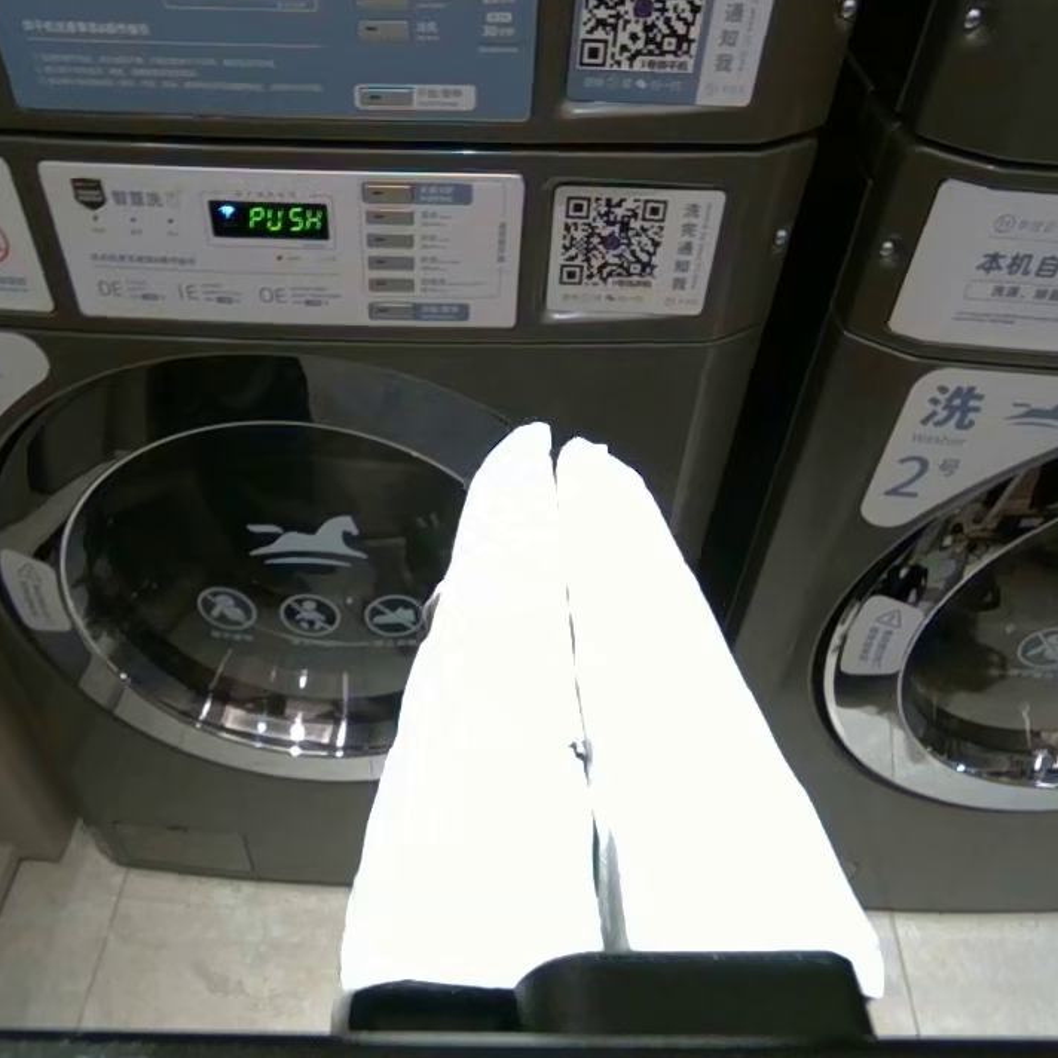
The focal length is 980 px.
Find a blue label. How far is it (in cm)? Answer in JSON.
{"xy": [256, 52], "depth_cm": 50.1}
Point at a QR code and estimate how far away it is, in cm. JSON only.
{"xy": [632, 45], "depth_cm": 50.3}
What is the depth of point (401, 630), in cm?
88.3
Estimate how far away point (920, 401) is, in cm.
65.7
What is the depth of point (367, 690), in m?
0.954
